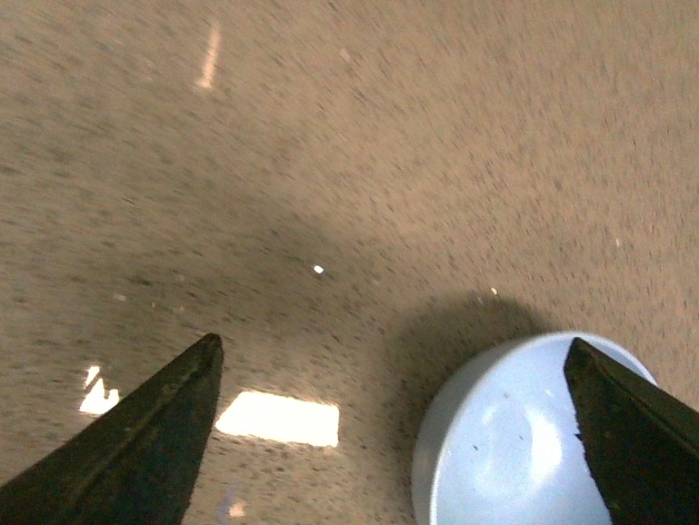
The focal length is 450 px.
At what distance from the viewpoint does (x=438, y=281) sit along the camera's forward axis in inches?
8.92

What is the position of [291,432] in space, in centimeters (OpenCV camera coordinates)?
(-2.5, 7.4, 19.3)

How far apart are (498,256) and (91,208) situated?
0.643 ft

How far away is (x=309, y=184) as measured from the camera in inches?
8.21

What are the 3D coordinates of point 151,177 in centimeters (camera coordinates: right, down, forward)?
(-8.3, -3.5, 18.5)

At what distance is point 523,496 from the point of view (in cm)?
22.3

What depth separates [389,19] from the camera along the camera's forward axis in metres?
0.23

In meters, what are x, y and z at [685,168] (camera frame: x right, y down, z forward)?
(0.232, -0.065, 0.305)

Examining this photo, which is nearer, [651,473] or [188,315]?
[651,473]

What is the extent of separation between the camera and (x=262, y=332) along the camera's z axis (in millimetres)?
194

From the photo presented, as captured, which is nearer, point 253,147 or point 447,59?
point 253,147

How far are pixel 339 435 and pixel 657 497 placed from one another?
14.3 centimetres

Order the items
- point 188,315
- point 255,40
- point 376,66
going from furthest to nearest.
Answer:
point 376,66
point 255,40
point 188,315

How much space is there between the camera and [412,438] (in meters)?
0.21

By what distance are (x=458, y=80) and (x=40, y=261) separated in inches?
8.60

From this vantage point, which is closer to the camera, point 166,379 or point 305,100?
point 166,379

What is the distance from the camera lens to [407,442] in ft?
0.69

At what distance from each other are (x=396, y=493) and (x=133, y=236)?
0.538ft

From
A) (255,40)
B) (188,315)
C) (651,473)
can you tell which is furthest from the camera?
(255,40)

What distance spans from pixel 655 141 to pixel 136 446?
0.35 m

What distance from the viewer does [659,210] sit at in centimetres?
29.1

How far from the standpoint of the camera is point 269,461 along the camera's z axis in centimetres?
18.9

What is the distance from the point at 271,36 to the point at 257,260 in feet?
0.35
